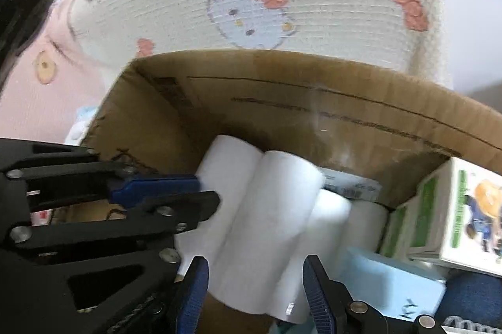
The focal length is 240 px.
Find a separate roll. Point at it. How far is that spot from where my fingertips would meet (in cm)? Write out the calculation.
Where the fingertips would meet: at (257, 264), depth ≈ 12.9 cm
Separate roll: at (273, 213), depth ≈ 15.3 cm
Ahead = object depth − fingertip depth = 15.3 − 12.9 = 2.4 cm
Right of the fingertips ≈ 1.0 cm
Down from the fingertips ≈ -2.7 cm
Total distance = √(ahead² + right² + down²) = √(2.4² + 1.0² + (-2.7)²) = 3.7 cm
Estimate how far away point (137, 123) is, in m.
0.156
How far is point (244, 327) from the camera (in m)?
0.223
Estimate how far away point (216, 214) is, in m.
0.152
